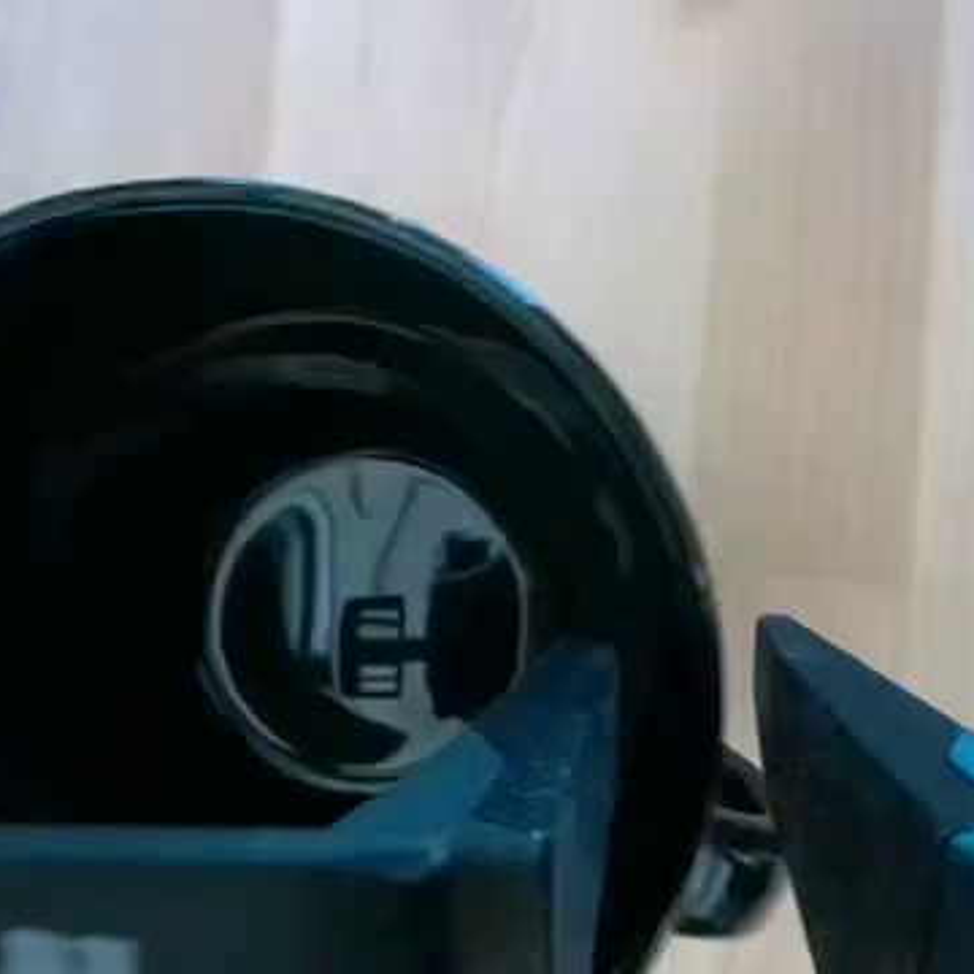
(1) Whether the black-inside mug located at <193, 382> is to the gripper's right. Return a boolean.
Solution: false
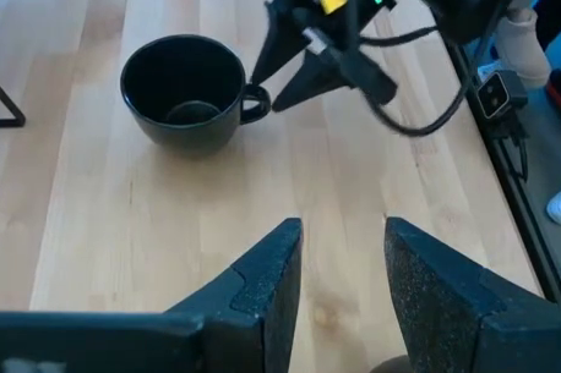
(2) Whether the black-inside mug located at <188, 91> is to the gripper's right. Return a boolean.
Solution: false
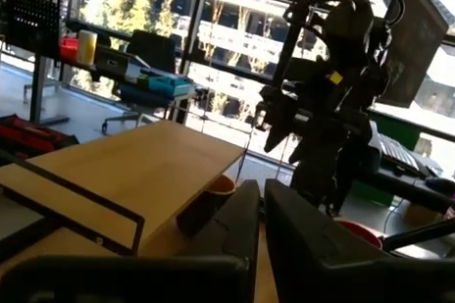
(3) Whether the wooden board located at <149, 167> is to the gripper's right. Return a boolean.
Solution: false
